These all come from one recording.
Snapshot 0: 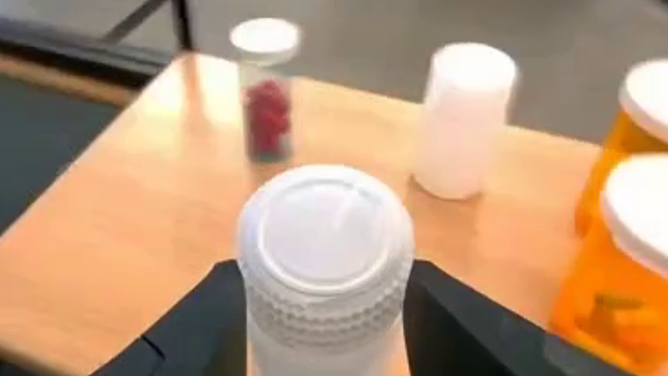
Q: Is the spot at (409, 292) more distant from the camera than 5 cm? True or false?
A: True
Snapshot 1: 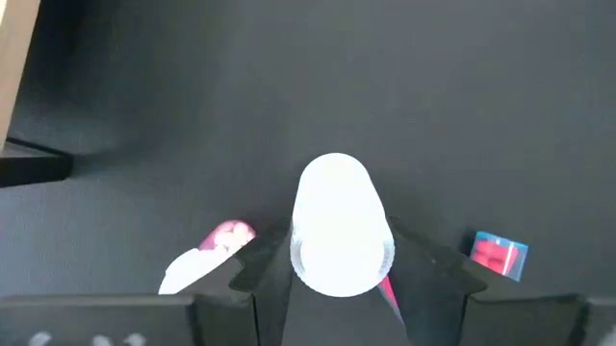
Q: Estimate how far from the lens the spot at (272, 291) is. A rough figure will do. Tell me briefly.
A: Approximately 7 cm.
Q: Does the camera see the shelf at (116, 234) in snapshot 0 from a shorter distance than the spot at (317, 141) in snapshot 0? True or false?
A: True
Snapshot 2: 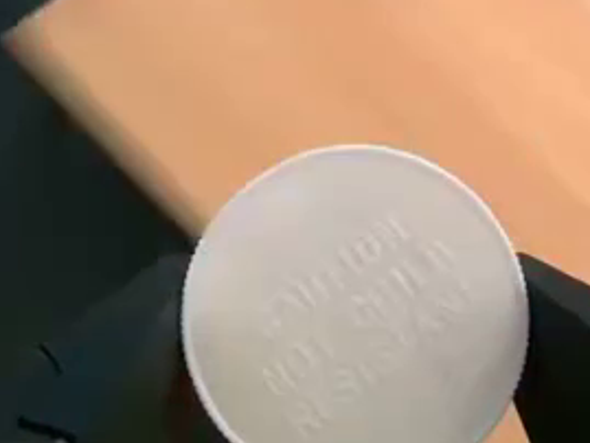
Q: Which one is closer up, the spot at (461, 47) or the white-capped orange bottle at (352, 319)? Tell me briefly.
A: It's the white-capped orange bottle at (352, 319).
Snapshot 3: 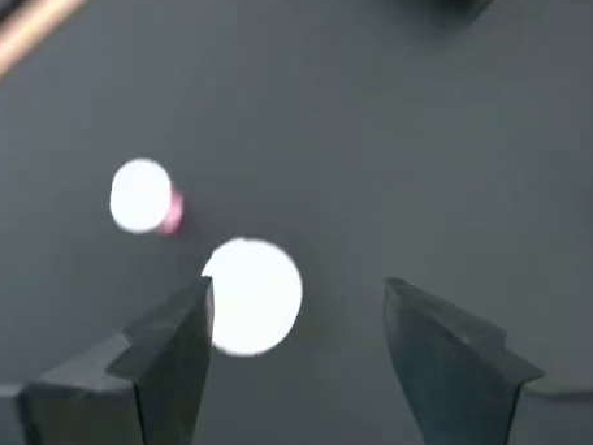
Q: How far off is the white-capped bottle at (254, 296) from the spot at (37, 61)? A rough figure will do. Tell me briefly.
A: About 20 cm, straight-line.
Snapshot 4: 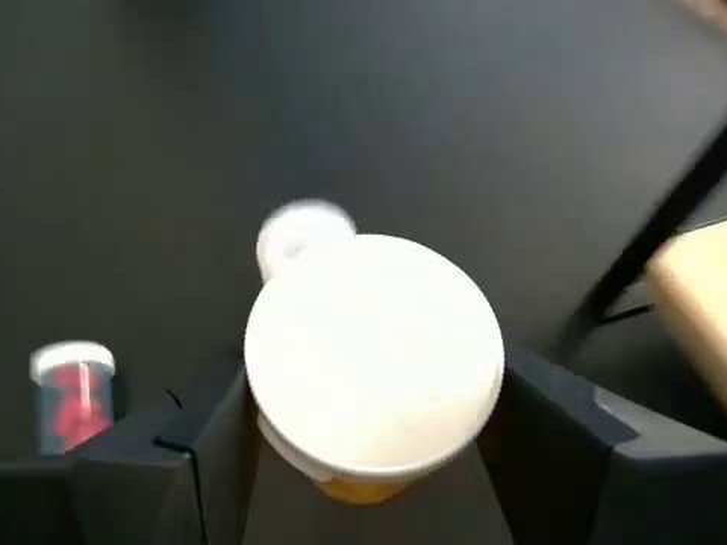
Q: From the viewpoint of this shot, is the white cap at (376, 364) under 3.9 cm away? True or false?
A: False
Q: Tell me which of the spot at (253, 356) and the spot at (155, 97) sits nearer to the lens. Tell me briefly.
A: the spot at (253, 356)
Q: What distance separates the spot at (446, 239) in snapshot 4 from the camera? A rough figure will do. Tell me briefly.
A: 23 cm.
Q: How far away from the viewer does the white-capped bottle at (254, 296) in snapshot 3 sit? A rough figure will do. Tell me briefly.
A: Maybe 19 cm.
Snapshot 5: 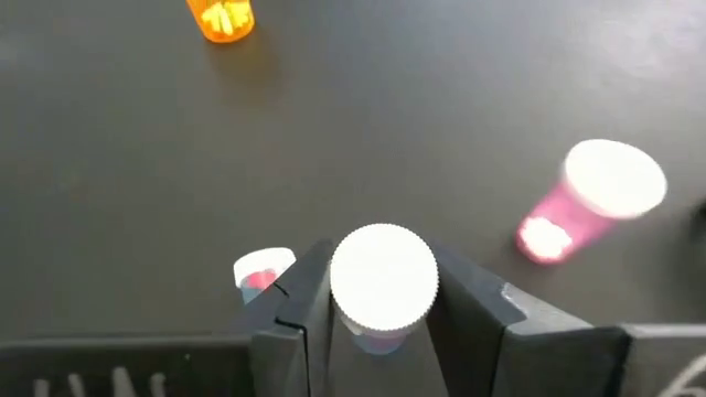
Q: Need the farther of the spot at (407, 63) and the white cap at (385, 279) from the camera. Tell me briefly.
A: I'd go with the spot at (407, 63).
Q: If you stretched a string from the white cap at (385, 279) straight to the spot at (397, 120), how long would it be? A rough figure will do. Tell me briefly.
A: Best guess: 14 cm.
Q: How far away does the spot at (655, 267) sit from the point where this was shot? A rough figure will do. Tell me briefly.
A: It's roughly 16 cm from the lens.
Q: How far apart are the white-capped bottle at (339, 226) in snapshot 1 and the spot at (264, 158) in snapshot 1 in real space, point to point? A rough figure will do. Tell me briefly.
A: Somewhere around 7 cm.
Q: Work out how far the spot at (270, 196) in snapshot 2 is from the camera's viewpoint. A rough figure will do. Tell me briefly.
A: About 10 cm.
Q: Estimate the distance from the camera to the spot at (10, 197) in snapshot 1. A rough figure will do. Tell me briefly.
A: Maybe 14 cm.
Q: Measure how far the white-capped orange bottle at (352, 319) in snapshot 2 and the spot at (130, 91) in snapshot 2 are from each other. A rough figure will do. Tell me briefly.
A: It's about 15 cm.
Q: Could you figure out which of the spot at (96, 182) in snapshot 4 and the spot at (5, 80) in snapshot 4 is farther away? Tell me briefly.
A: That would be the spot at (5, 80) in snapshot 4.
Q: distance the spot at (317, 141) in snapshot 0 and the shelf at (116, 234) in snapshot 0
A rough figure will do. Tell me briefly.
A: About 10 cm, straight-line.
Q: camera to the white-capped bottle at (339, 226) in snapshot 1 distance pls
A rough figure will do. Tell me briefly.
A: It's about 9 cm away.
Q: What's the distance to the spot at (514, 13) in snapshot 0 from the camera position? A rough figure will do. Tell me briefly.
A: It's about 217 cm away.
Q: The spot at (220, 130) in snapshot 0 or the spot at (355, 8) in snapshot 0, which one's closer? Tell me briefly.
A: The spot at (220, 130) in snapshot 0.
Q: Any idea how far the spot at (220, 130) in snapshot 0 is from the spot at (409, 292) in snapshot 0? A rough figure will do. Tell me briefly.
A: ~21 cm
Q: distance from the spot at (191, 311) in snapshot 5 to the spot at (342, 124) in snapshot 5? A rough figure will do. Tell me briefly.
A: Around 13 cm, point to point.
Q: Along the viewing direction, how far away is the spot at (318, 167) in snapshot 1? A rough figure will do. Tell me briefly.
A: Close to 13 cm.
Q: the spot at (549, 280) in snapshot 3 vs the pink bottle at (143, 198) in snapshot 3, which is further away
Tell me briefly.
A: The farther one is the spot at (549, 280) in snapshot 3.
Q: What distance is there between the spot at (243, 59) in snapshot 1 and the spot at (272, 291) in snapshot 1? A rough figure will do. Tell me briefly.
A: About 11 cm.
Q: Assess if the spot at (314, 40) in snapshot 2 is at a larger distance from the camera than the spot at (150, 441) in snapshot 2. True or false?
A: True
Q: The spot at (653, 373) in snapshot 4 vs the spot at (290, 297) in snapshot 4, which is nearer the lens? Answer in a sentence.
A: It looks like the spot at (290, 297) in snapshot 4 is nearer.
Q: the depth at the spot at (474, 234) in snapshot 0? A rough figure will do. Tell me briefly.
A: About 25 cm.
